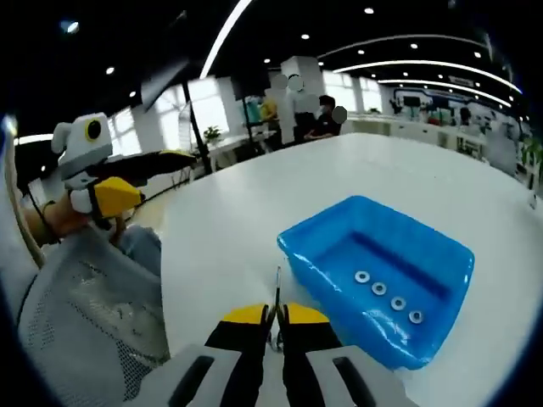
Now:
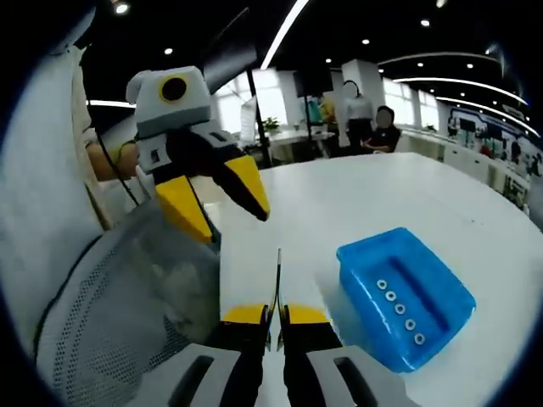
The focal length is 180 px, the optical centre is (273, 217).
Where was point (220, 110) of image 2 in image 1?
[162, 128]
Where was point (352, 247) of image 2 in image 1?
[295, 229]
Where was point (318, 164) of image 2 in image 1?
[261, 159]
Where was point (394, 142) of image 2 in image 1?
[337, 128]
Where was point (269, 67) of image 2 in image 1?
[208, 76]
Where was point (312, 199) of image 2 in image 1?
[254, 193]
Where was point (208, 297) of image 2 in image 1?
[157, 320]
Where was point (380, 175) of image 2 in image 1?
[325, 157]
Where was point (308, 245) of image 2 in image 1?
[252, 241]
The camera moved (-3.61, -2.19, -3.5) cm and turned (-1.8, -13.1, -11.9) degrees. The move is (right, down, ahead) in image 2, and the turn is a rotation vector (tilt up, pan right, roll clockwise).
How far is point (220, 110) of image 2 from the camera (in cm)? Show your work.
Match in image 1: (162, 128)
Lens distortion: too large to triangulate
Depth ≈ 353.2 cm
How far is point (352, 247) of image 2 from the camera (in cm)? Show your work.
Match in image 1: (295, 229)
Lens distortion: too large to triangulate
Depth ≈ 20.6 cm
